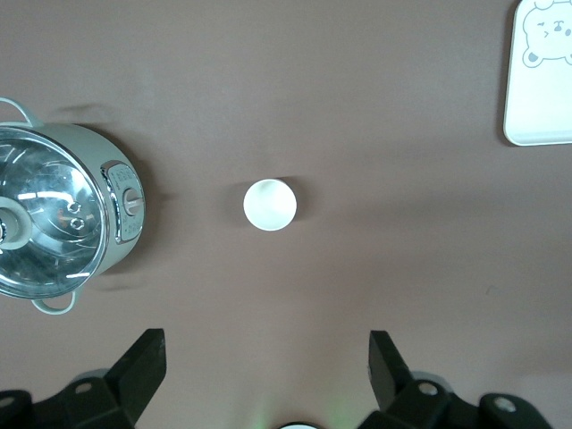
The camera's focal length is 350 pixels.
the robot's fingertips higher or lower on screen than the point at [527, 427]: Higher.
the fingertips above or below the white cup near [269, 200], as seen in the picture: Below.
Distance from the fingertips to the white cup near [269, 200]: 378 mm.
